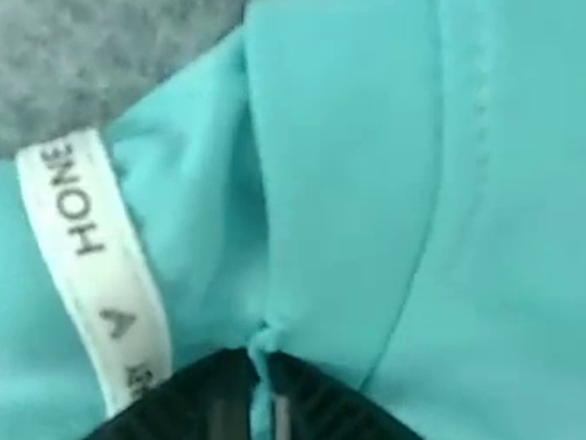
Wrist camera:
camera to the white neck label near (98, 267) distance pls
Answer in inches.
3.9 in
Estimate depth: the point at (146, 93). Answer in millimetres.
100 mm
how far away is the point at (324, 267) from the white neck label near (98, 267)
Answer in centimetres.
2.9 cm
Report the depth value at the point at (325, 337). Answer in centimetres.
11.1 cm
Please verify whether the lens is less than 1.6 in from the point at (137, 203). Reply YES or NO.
NO
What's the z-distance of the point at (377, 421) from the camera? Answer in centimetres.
10.7 cm
